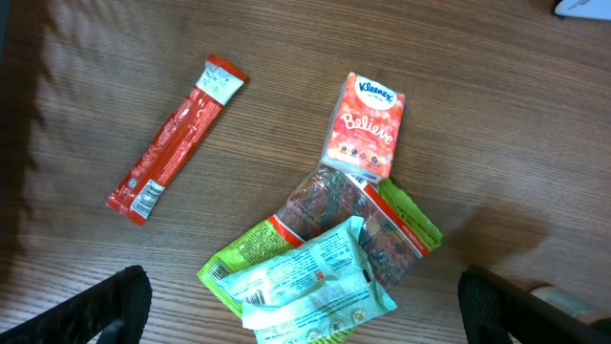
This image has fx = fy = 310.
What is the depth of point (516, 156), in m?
0.30
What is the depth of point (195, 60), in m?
0.25
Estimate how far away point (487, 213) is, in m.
0.30
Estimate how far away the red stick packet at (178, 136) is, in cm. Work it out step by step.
Real span ≈ 15.2 cm
Edge pixels: (122, 214), (230, 64)
Span in the image = √((230 − 122)² + (214 − 64)²) = 185 px
Depth = focal length × real span ÷ span in the image = 310 × 15.2 ÷ 185 = 25.5 cm
